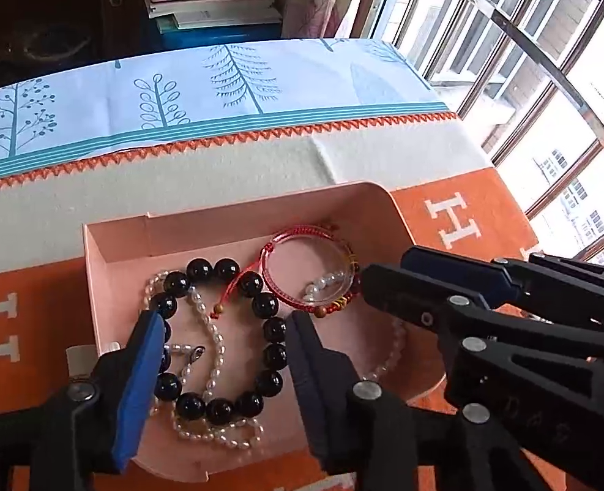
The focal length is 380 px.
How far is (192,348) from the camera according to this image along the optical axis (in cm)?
19.7

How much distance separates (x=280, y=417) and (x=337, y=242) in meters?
0.12

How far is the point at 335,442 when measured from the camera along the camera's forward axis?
0.224ft

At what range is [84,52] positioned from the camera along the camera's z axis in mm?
894

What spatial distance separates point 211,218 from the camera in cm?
20.2

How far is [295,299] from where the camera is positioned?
0.745 feet

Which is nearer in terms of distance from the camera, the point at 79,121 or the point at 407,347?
the point at 407,347

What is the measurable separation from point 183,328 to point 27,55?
1172mm

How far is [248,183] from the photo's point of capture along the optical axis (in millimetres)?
263

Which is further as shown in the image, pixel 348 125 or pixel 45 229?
pixel 348 125

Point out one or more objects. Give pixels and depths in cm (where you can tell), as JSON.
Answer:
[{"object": "red cord bracelet", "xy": [297, 236]}, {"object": "pale pink tray", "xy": [235, 224], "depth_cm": 21.7}]

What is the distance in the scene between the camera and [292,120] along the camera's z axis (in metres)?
0.31

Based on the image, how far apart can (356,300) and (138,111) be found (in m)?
0.22

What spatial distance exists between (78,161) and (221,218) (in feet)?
0.42

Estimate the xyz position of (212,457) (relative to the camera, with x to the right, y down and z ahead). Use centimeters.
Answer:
(-4.2, 11.3, 17.3)

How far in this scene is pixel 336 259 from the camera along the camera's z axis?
0.814 feet

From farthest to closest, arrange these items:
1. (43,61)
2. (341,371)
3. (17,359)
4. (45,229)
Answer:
(43,61)
(45,229)
(17,359)
(341,371)

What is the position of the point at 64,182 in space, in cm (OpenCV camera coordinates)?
(-16.6, -4.4, 22.4)
